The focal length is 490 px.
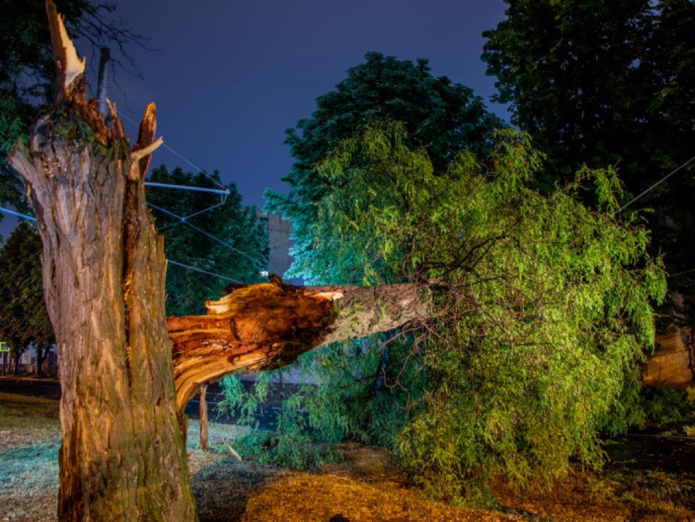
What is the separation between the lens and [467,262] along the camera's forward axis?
5922 millimetres

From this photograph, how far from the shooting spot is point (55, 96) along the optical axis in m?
3.35

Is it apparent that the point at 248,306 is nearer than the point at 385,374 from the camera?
Yes

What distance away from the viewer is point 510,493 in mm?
6645

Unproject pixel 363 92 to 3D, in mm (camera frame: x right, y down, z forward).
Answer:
(450, -4760, 13914)

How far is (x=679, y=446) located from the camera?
1062cm

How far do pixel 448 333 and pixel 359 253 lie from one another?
1.93 m

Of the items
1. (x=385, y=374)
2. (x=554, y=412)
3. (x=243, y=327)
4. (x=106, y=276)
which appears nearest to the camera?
(x=106, y=276)

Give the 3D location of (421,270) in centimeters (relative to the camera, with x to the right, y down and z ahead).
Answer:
(91, 12, 609)

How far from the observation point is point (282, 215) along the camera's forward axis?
48.4ft

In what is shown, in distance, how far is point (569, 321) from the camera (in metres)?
5.94

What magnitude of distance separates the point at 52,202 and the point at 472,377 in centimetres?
452

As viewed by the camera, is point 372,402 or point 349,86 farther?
point 349,86

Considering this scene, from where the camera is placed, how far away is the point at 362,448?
846cm

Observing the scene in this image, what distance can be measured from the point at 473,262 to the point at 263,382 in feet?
11.5

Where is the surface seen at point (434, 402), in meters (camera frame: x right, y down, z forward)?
(1.00, 1.61, 5.64)

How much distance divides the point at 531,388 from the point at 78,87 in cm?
537

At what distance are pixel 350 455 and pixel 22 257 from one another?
26159 mm

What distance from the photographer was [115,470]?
9.54 ft

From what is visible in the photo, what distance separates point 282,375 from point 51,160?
5076 mm

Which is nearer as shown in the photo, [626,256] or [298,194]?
[626,256]

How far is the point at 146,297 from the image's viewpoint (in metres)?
3.22

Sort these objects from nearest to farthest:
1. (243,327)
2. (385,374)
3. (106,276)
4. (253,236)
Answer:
(106,276)
(243,327)
(385,374)
(253,236)
